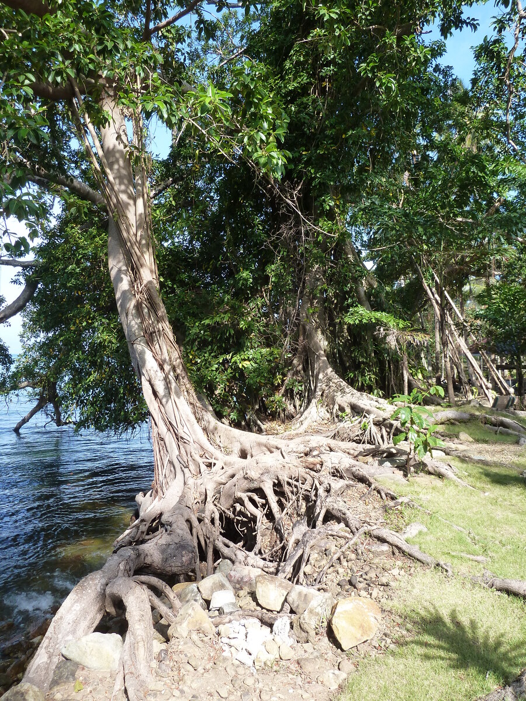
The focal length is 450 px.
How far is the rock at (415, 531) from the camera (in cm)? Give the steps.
Edge pixels: (401, 536), (425, 525)
Actual size ≈ 26.2 cm
Apparent size = √((425 − 401)² + (536 − 525)²) = 26 px
Distance = focal length × actual size / apparent size = 450 × 26.2 / 26 = 453.5 cm
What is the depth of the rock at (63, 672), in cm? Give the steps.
Edge pixels: (62, 658), (54, 687)
Actual size ≈ 22.4 cm
Apparent size = √((62 − 54)² + (687 − 658)²) = 30 px
Distance = focal length × actual size / apparent size = 450 × 22.4 / 30 = 336.0 cm
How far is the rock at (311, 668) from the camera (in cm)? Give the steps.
Edge pixels: (296, 661), (323, 661)
Actual size ≈ 19.6 cm
Apparent size = 323 − 296 = 27 px
Distance = focal length × actual size / apparent size = 450 × 19.6 / 27 = 326.7 cm
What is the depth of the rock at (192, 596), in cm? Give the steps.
Edge pixels: (179, 600), (204, 601)
Actual size ≈ 23.9 cm
Apparent size = √((204 − 179)² + (601 − 600)²) = 25 px
Distance = focal length × actual size / apparent size = 450 × 23.9 / 25 = 430.2 cm
